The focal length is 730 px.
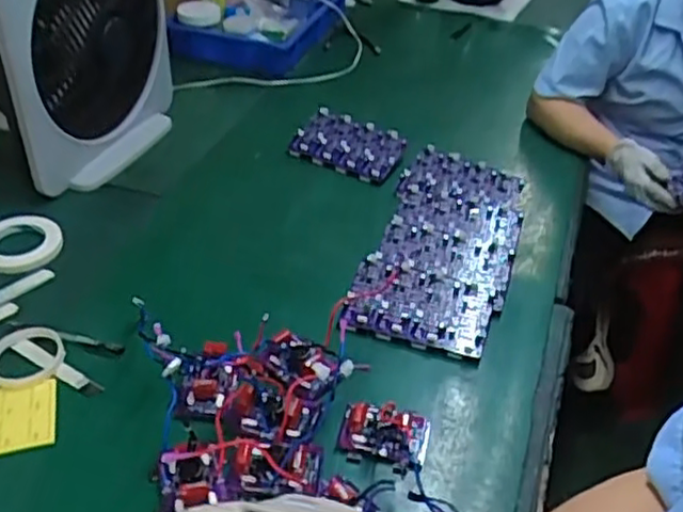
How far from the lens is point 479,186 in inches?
48.25

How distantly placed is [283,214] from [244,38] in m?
0.524

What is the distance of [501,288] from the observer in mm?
1026

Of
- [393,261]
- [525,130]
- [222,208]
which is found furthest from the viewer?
[525,130]

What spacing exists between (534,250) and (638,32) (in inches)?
19.94

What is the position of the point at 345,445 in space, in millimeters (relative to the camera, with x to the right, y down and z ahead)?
(4, 213, 825)

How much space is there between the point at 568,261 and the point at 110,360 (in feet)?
2.237

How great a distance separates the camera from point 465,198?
46.62 inches

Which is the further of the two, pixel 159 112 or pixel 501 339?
pixel 159 112

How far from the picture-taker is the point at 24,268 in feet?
3.494

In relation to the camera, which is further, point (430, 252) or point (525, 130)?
point (525, 130)

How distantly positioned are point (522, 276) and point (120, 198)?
2.161 feet

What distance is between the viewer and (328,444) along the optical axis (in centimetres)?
82.1

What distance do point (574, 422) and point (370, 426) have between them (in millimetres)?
1032

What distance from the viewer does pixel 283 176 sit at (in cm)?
128.3

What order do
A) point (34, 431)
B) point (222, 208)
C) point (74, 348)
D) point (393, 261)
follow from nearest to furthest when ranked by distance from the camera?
point (34, 431)
point (74, 348)
point (393, 261)
point (222, 208)

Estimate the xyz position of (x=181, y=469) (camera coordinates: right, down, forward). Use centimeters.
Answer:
(-16.7, 22.4, 77.1)

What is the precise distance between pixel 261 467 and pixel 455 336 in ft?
1.039

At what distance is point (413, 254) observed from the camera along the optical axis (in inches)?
42.12

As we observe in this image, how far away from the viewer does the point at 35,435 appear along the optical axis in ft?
2.710

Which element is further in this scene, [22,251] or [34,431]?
[22,251]

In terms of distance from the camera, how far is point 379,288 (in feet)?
3.285

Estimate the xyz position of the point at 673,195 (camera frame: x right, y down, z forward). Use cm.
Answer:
(53.0, -9.6, 117.2)
